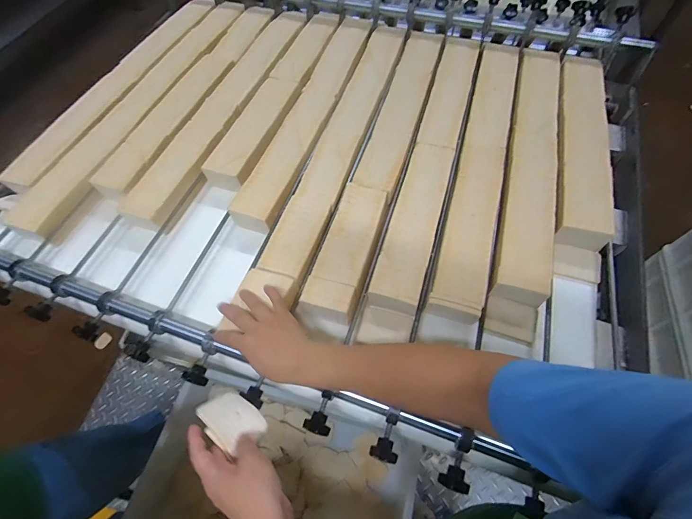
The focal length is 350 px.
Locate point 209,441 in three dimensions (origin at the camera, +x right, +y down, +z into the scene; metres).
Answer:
(-0.159, 0.212, 0.411)

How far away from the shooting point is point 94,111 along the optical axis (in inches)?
30.37

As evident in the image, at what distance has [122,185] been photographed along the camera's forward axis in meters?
0.661

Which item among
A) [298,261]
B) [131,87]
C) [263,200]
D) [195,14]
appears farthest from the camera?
[195,14]

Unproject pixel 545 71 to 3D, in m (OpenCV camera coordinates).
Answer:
(0.419, -0.395, 0.739)

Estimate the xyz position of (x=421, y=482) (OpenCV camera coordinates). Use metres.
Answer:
(0.257, 0.764, 1.207)

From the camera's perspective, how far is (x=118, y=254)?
0.674 m

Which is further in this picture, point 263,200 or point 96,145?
point 96,145

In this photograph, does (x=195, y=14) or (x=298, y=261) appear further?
(x=195, y=14)

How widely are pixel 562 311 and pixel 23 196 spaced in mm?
1005

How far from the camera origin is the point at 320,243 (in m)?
0.579

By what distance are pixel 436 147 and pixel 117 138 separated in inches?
25.53

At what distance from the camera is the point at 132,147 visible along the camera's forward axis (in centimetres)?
70.8

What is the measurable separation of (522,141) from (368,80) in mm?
349

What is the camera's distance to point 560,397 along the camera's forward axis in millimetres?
280

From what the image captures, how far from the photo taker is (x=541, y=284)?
0.518 meters

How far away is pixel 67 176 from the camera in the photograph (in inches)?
27.14

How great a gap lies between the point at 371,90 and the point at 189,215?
463mm

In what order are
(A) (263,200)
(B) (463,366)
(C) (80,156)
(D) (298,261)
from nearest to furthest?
(B) (463,366)
(D) (298,261)
(A) (263,200)
(C) (80,156)

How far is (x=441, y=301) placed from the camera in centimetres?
51.3

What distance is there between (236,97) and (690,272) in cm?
128.8

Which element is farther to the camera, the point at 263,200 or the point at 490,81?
the point at 490,81

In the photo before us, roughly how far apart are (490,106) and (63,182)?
846mm
